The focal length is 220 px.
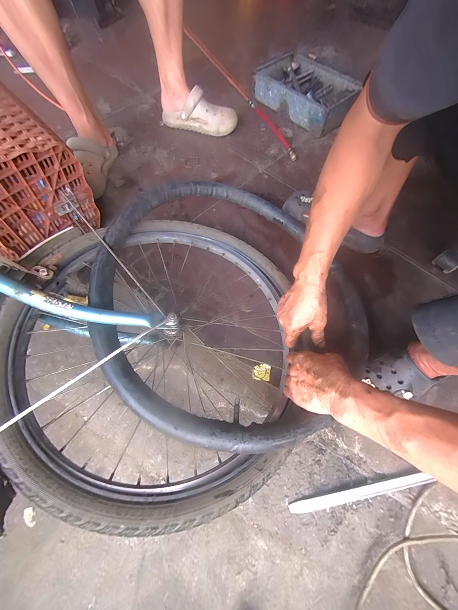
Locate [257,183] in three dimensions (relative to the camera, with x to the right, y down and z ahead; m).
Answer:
(0.083, -0.353, 0.651)

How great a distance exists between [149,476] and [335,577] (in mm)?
358

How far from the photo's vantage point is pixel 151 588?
37.2 centimetres

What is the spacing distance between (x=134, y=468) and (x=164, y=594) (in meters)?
0.189

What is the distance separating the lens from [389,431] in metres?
0.231

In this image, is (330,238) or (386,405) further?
(330,238)

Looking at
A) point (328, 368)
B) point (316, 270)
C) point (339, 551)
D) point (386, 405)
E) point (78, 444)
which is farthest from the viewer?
point (78, 444)

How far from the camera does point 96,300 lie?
0.360m

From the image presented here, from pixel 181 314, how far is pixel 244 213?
324mm

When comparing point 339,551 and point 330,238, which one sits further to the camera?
point 339,551

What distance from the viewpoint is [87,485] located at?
277mm

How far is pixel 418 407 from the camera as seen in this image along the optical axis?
22.6cm

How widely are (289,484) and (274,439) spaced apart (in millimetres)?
168

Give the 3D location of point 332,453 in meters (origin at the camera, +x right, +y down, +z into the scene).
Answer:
(0.183, 0.262, 0.397)

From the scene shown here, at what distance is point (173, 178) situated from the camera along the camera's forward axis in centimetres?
67.8

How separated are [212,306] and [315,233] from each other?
0.260 metres

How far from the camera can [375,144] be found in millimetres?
271

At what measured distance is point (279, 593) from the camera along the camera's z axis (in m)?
0.365

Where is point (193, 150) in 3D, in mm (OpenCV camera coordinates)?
(-112, -486, 707)

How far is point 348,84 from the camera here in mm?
735

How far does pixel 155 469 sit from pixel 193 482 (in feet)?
0.560

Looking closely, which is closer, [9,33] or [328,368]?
[328,368]

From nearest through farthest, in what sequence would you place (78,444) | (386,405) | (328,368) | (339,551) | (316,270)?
1. (386,405)
2. (328,368)
3. (316,270)
4. (339,551)
5. (78,444)
